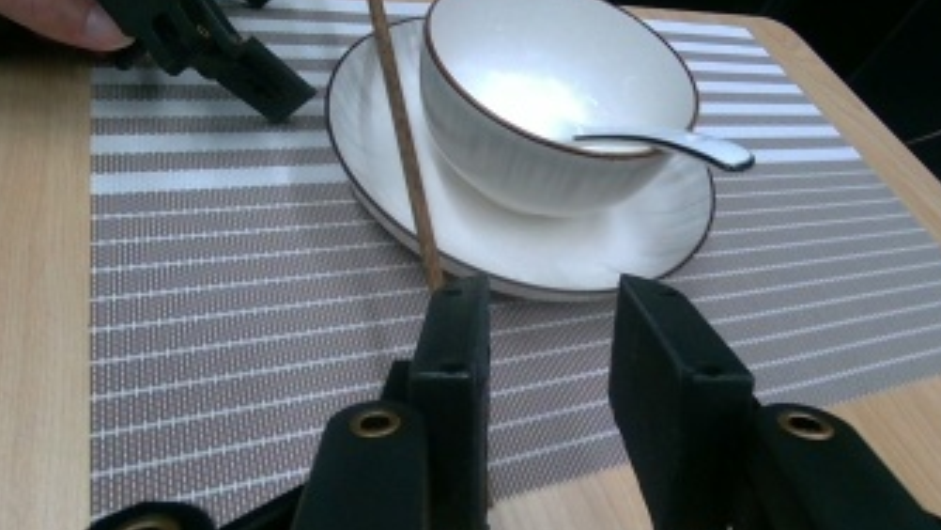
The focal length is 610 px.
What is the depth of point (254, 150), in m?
0.269
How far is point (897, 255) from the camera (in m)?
0.353
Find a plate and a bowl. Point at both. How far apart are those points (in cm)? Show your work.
Plate: at (553, 260), depth ≈ 26.8 cm
Bowl: at (545, 66), depth ≈ 27.8 cm
Difference across the image ≈ 8.9 cm
Depth difference = 27.8 - 26.8 = 1.0 cm
Total distance = sqrt(difference across the image^2 + depth difference^2) = sqrt(8.9^2 + 1.0^2) = 9.0 cm
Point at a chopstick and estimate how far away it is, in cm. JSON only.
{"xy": [424, 232], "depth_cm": 21.9}
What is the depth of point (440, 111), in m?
0.225
